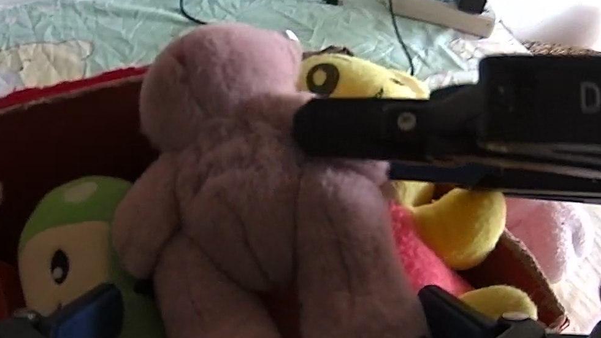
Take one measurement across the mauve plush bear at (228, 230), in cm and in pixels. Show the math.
Physical size: about 8.8 cm
Opposite edges: (119, 258), (382, 193)
Size in the image = sqrt((382 - 119)^2 + (258 - 193)^2) = 271 px
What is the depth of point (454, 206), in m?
0.16
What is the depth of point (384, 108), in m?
0.12
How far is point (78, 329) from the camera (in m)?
0.10
